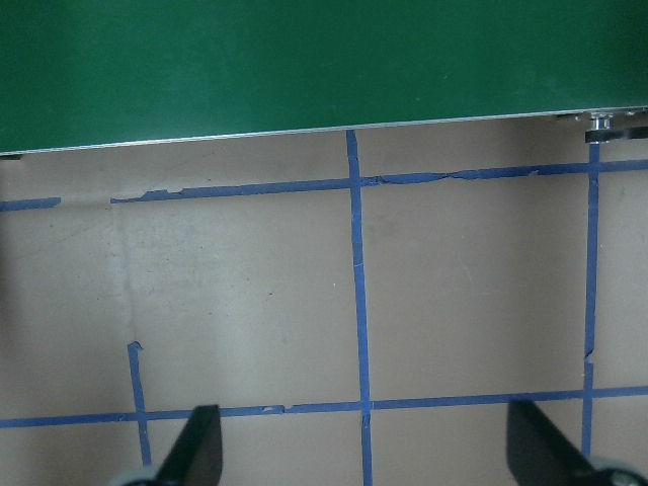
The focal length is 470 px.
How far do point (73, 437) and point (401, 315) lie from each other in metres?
0.392

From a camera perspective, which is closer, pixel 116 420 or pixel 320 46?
pixel 320 46

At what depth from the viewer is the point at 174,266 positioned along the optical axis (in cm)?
49.2

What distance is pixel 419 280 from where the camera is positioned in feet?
1.606

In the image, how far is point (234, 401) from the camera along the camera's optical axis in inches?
20.25

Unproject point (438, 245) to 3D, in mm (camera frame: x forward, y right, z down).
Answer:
(483, 114, 3)

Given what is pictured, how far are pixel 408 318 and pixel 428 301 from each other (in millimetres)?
28

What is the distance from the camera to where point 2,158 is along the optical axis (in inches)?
18.43

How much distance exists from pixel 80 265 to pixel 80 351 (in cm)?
9.6

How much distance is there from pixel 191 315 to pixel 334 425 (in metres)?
0.198

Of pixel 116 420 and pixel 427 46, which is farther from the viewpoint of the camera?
pixel 116 420

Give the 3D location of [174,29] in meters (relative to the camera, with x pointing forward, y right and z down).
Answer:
(0.388, -0.128, -0.177)

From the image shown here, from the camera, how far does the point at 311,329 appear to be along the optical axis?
500 millimetres

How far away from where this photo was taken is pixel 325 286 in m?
0.492

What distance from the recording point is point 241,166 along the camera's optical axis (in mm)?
475

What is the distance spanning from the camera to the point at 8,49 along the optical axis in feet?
1.291

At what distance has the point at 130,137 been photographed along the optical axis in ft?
1.306

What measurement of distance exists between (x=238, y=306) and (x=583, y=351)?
371 mm

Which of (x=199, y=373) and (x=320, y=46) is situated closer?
(x=320, y=46)

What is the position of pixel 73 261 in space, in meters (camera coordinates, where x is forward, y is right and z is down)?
(0.493, -0.268, 0.021)

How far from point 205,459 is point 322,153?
37.6 cm
